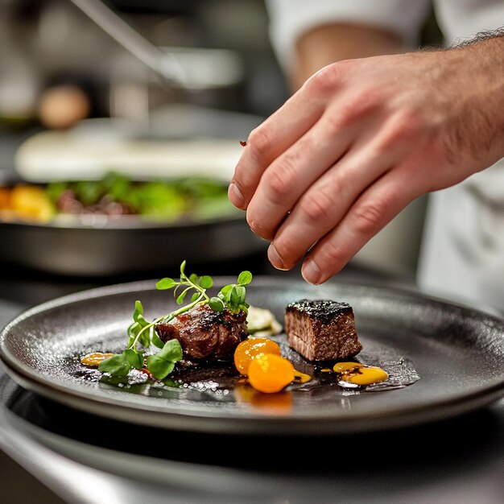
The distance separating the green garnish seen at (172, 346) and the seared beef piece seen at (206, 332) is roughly 3.4 cm.
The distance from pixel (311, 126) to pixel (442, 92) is 6.4 cm.
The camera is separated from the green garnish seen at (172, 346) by 59.0 cm.
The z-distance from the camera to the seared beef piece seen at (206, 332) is 61.9 cm.
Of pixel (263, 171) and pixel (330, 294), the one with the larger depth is pixel (330, 294).
